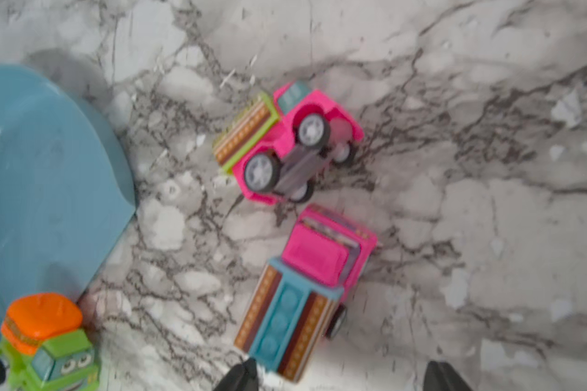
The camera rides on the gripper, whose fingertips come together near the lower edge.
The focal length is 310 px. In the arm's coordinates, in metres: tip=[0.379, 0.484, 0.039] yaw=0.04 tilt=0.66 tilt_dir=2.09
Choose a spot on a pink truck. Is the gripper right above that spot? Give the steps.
Pink truck: at (294, 133)
Spot straight below the gripper: (356, 357)
Offset right in the picture ≈ -0.012 m
Offset up in the picture ≈ 0.074 m
Picture right, in the arm's axes = (cos(yaw), sin(yaw)) = (cos(0.04), sin(0.04)) = (0.999, 0.040)
Picture up, in the arm's axes = (-sin(yaw), cos(yaw)) = (-0.040, 0.999)
Move = offset right × picture right + offset up × picture up = -0.012 × (0.999, 0.040) + 0.074 × (-0.040, 0.999) = (-0.015, 0.073) m
New position = tip + move = (0.379, 0.484) + (-0.015, 0.073) = (0.364, 0.557) m
Length of the move = √((-0.015)² + 0.073²) = 0.075 m
Lined up (within 0.02 m)? 0.075 ≥ 0.02, so no
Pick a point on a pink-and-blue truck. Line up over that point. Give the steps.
Pink-and-blue truck: at (297, 310)
Spot straight below the gripper: (356, 357)
Offset right in the picture ≈ -0.009 m
Offset up in the picture ≈ 0.021 m
Picture right, in the arm's axes = (cos(yaw), sin(yaw)) = (cos(0.04), sin(0.04)) = (0.999, 0.040)
Picture up, in the arm's axes = (-sin(yaw), cos(yaw)) = (-0.040, 0.999)
Move = offset right × picture right + offset up × picture up = -0.009 × (0.999, 0.040) + 0.021 × (-0.040, 0.999) = (-0.010, 0.021) m
New position = tip + move = (0.379, 0.484) + (-0.010, 0.021) = (0.369, 0.505) m
Length of the move = √((-0.010)² + 0.021²) = 0.023 m
Lined up before moving (within 0.02 m)? 0.023 ≥ 0.02, so no
